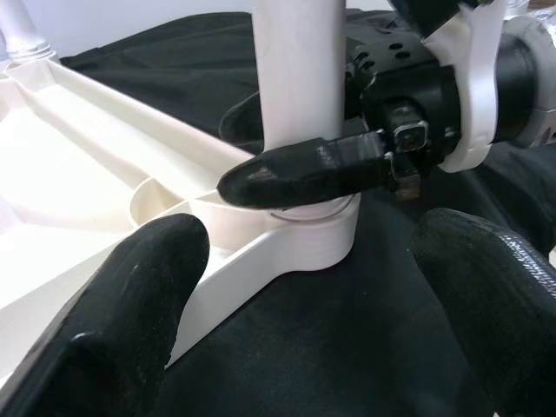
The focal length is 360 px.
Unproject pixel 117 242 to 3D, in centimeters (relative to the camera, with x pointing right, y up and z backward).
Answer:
(-4.2, -0.9, -9.3)

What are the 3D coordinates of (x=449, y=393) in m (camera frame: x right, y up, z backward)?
(0.033, -0.036, -0.068)

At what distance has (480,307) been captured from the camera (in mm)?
62

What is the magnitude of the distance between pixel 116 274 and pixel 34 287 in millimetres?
26

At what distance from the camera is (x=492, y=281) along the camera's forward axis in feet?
0.20

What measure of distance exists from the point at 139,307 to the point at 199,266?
3.3cm

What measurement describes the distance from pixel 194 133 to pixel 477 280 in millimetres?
111

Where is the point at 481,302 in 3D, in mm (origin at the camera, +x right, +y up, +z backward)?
(36, -17, -62)

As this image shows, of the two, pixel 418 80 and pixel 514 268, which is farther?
pixel 418 80

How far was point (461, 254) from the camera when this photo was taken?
6.9 cm

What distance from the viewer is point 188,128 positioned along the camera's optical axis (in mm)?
141

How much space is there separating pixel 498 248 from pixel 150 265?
0.06 meters

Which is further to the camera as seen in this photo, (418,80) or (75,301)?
(418,80)

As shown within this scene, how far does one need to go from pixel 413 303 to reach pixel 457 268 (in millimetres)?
21

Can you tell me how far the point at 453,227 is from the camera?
0.245 ft

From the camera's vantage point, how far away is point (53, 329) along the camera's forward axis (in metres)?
0.05

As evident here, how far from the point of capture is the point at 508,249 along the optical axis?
0.198 ft

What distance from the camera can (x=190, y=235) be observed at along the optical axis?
0.08 metres

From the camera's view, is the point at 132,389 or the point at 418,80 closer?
the point at 132,389

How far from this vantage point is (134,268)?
0.06m
